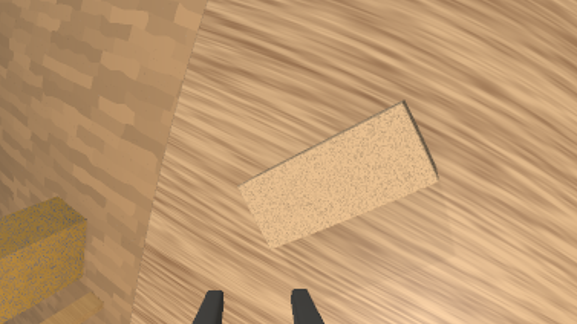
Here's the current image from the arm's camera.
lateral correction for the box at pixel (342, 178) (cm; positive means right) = +6.0
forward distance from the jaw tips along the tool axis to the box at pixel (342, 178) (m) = 0.100
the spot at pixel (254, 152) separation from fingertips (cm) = 18.2
